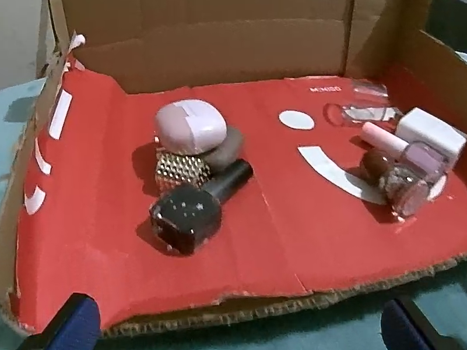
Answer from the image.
Which side of the white charger needs a block so the black nail polish bottle at (192, 211) can't slide sideways into it, left or right, from the camera's view?
(A) right
(B) left
(B) left
In a vertically flipped version of this photo, is the glitter bottle at (402, 187) on the left or right?
(A) left
(B) right
(B) right
If the black nail polish bottle at (192, 211) is pushed straight away from the glitter bottle at (402, 187), which way does the black nail polish bottle at (192, 211) slide in the image, right or left?
(A) right
(B) left
(B) left
If this photo were flipped upside down, would the white charger appear below the black nail polish bottle at (192, 211)?
(A) yes
(B) no
(A) yes
If you slide a card upward over the picture from the bottom, which of the glitter bottle at (402, 187) or the white charger disappears later?
(A) the white charger
(B) the glitter bottle
(A) the white charger
